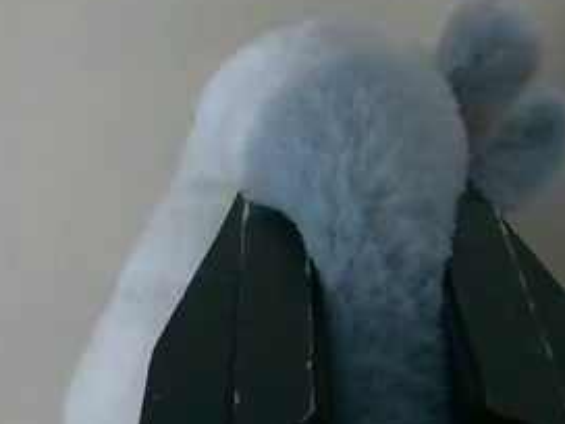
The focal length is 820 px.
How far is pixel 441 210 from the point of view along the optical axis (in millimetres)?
76

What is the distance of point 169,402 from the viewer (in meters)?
0.064

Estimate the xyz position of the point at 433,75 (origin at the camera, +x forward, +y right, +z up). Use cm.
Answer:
(8.3, 1.5, 1.4)

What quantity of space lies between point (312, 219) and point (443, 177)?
13 mm

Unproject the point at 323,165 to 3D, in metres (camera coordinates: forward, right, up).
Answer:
(0.075, 0.004, 0.004)

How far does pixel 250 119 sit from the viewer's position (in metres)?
0.082

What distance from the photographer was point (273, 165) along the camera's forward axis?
7.9 cm

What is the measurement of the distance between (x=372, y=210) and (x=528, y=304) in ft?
0.049

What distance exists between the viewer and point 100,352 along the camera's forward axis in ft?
0.319

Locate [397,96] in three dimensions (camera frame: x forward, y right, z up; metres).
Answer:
(0.077, 0.011, 0.011)

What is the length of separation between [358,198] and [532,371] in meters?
0.020

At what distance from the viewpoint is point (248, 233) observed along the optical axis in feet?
0.253

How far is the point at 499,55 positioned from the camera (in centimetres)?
9.7

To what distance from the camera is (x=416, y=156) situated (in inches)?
2.97

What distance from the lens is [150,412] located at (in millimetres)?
64
